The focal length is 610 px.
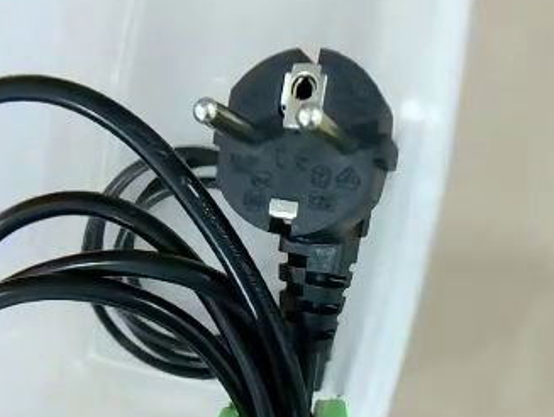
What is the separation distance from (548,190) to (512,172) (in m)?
0.02

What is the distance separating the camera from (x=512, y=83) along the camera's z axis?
1.051 feet

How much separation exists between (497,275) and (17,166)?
0.881 feet

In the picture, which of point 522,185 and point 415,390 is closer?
point 522,185

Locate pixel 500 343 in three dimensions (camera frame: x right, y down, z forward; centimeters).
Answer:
(13.3, 7.7, 34.1)

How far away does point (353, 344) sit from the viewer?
32.7cm

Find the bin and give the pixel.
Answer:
(419, 36)

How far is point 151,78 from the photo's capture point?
329 mm

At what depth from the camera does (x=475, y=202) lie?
33.2 centimetres

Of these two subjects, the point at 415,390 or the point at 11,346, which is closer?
the point at 11,346

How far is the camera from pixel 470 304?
1.115 feet

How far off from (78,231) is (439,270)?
0.20 metres

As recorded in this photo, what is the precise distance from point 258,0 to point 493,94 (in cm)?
13.7

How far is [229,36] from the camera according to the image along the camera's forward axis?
32.5 centimetres

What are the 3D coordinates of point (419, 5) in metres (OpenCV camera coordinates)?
(0.077, -0.112, 0.319)

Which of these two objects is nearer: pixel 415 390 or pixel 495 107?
pixel 495 107

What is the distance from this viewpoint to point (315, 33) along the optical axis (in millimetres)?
320

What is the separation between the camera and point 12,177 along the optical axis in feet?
0.97
